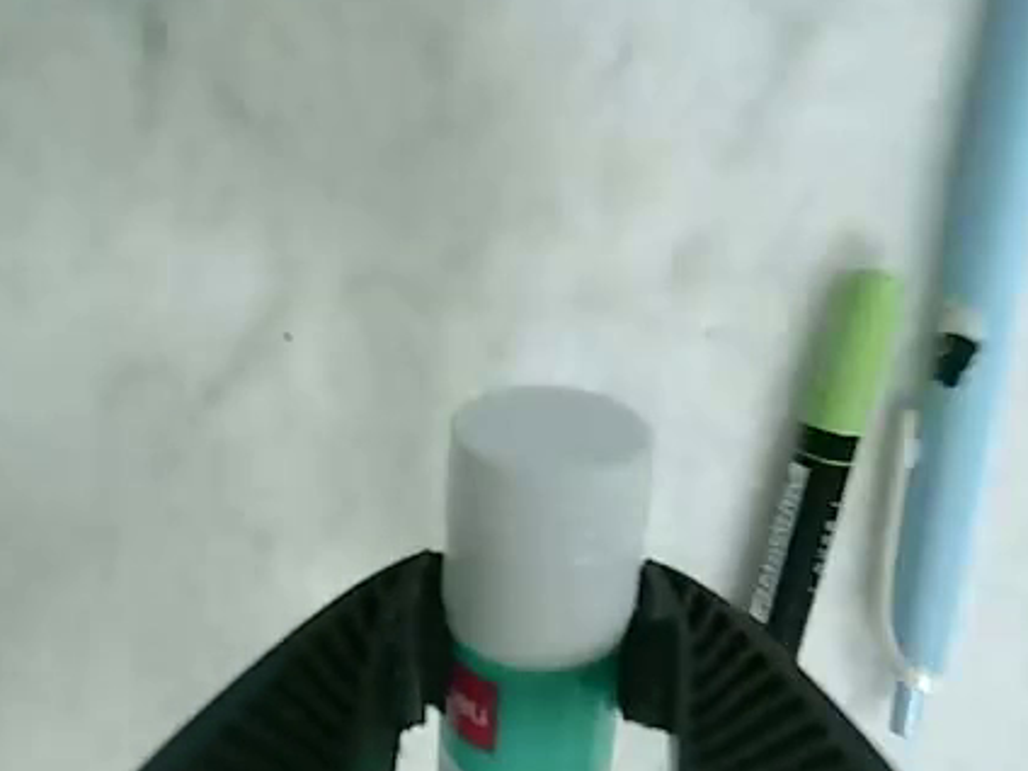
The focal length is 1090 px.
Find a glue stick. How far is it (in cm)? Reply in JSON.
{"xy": [549, 503], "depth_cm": 11.7}
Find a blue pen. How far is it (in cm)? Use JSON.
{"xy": [980, 280], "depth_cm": 18.0}
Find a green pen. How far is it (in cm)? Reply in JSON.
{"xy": [823, 449], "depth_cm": 18.5}
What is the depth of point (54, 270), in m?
0.169
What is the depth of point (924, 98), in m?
0.174
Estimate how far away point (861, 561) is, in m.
0.197
